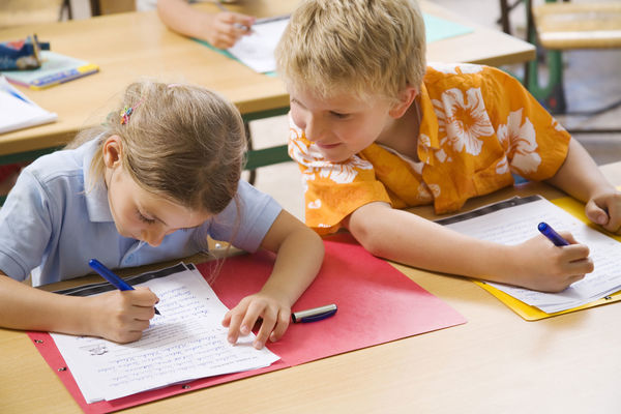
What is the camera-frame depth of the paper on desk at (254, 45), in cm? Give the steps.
Edges: (227, 50), (288, 18)
True size parallel to the image plane ≈ 13.0 cm
Size in pixels = √((288 - 227)² + (50 - 18)²) = 69 px
Focal length ≈ 1490 px
Distance = focal length × true size / size in pixels = 1490 × 13.0 / 69 = 280.7 cm
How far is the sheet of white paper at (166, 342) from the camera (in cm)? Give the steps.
Edges: (84, 398), (279, 356)
True size parallel to the image plane ≈ 25.2 cm
Size in pixels = √((279 - 84)² + (398 - 356)²) = 199 px
Distance = focal length × true size / size in pixels = 1490 × 25.2 / 199 = 188.7 cm
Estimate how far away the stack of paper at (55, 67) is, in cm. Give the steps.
Edges: (0, 73), (98, 67)
True size parallel to the image plane ≈ 17.7 cm
Size in pixels = √((98 - 0)² + (73 - 67)²) = 98 px
Distance = focal length × true size / size in pixels = 1490 × 17.7 / 98 = 269.1 cm
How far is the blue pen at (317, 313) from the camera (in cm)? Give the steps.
Edges: (291, 319), (338, 309)
True size parallel to the image plane ≈ 6.3 cm
Size in pixels = √((338 - 291)² + (319 - 309)²) = 48 px
Distance = focal length × true size / size in pixels = 1490 × 6.3 / 48 = 195.6 cm
